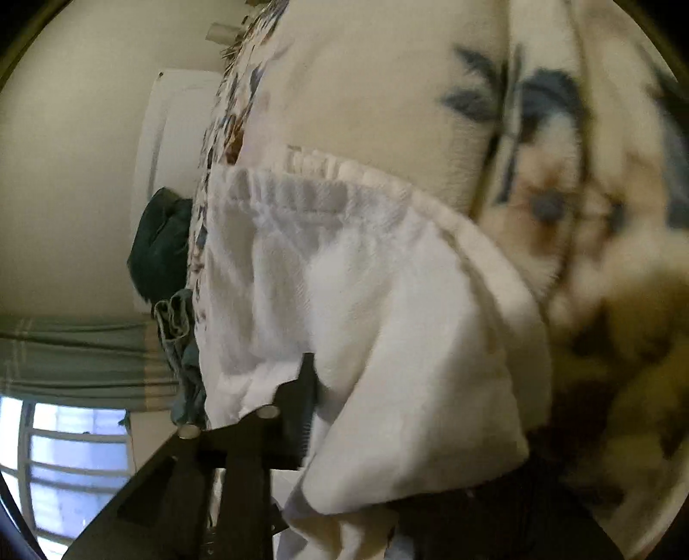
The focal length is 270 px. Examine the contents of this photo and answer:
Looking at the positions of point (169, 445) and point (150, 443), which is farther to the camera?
point (150, 443)

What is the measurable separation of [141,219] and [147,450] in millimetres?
1348

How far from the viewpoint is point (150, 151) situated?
3.551 feet

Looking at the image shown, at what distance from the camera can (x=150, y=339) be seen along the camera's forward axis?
1529 mm

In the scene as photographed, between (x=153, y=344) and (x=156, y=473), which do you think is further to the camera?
(x=153, y=344)

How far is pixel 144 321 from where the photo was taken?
1617 millimetres

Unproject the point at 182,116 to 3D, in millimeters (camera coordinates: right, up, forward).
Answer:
(-932, 985, 1066)

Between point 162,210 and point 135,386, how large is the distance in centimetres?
110.8

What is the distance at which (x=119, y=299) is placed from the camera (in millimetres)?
1461

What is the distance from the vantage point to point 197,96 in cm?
103.7

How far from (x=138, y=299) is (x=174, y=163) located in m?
1.05

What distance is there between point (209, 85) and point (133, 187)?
76.7cm

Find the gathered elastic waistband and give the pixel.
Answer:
(302, 194)

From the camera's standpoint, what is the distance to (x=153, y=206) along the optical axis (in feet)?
3.75

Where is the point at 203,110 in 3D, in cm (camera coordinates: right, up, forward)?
(-81.5, 102.2, 110.2)

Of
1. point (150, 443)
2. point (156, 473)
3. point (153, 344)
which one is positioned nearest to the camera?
point (156, 473)

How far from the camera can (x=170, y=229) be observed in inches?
40.88

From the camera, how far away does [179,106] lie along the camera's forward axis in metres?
1.02
